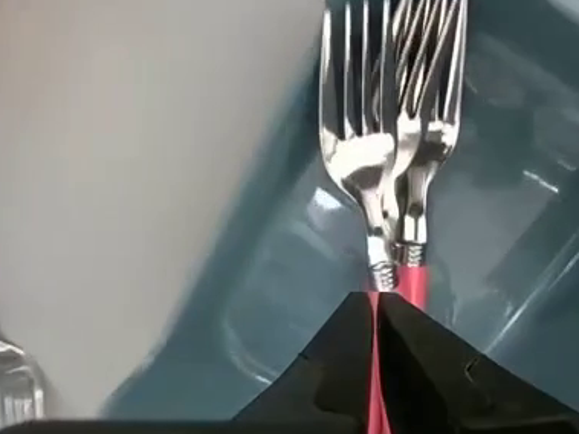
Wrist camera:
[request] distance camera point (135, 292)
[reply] 24.2 centimeters
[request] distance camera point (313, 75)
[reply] 19.5 centimeters
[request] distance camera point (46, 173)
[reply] 23.4 centimeters
